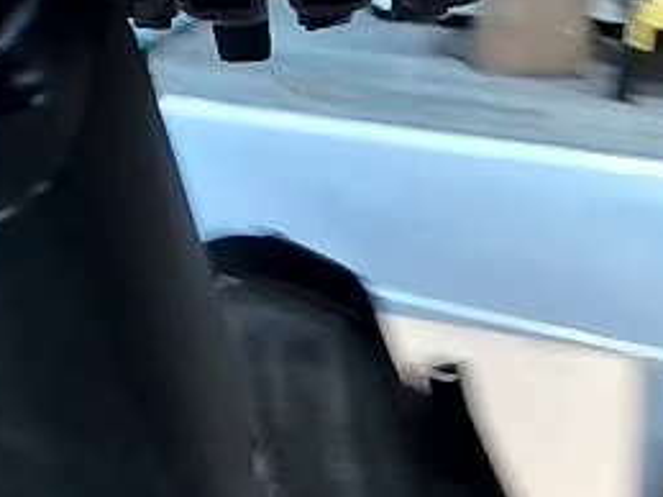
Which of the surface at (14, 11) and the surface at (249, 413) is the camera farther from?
surface at (249, 413)
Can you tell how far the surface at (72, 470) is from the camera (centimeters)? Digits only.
6.7
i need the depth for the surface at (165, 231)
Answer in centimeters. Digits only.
6.9
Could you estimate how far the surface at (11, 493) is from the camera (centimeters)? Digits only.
6.7
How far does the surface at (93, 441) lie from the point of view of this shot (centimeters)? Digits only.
6.7
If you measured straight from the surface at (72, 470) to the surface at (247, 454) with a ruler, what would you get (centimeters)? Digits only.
2.1
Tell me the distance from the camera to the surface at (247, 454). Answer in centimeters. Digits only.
8.3
